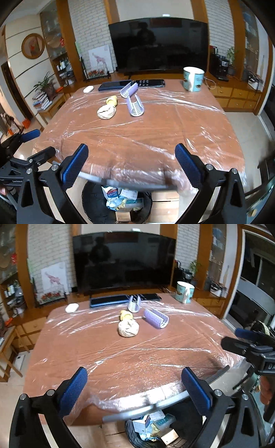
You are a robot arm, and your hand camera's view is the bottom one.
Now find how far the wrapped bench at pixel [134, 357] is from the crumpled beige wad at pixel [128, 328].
8 centimetres
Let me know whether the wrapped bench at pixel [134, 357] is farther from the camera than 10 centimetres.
yes
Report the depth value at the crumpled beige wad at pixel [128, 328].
28 centimetres
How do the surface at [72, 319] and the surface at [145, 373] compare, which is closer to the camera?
the surface at [145, 373]
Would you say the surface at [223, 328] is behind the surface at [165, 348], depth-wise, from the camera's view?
yes
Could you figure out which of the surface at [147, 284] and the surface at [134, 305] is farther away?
the surface at [147, 284]
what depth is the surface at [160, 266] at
124 centimetres
